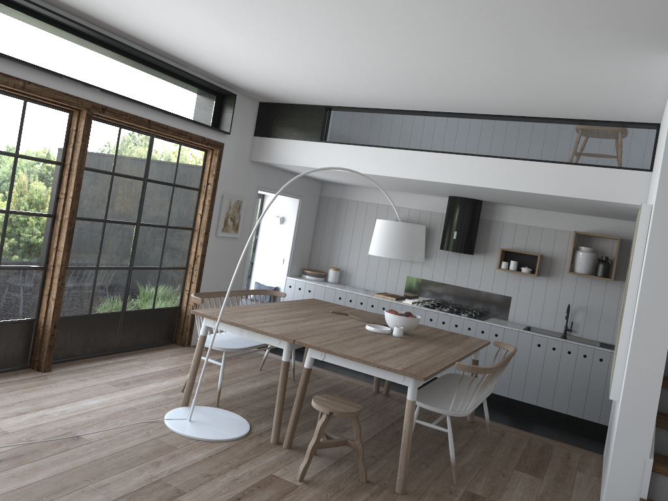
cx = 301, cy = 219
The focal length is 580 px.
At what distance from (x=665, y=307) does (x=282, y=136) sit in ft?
14.1

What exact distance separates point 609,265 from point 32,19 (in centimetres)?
616

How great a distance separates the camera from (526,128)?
5.37 m

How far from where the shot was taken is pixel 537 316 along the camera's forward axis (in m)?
6.88

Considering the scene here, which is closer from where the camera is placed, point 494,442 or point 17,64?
point 17,64

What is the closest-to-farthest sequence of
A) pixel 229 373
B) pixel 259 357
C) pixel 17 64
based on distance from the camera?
pixel 17 64
pixel 229 373
pixel 259 357

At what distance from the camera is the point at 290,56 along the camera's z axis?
460 cm

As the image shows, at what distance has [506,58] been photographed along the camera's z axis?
3.80m

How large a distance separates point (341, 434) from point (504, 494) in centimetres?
121

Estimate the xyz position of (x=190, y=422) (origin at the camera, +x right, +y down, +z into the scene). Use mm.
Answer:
(-787, 1452, 4127)

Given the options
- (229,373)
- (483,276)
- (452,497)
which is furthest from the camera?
(483,276)

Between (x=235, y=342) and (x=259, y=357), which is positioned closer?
(x=235, y=342)

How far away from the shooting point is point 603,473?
14.0 ft

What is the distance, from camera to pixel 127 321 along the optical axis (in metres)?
5.64

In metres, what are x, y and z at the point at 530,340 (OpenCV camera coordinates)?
(2.54, 1.34, 6.37)

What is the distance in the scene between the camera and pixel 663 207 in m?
3.23

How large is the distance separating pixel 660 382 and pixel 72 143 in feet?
14.5

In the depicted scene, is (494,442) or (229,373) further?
(229,373)

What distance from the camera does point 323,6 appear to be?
3.41 metres

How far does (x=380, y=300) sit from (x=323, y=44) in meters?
3.93

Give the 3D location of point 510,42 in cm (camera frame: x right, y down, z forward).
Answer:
(127, -108, 349)

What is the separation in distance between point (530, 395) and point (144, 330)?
4.22 metres

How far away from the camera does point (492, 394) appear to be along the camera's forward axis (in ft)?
21.4
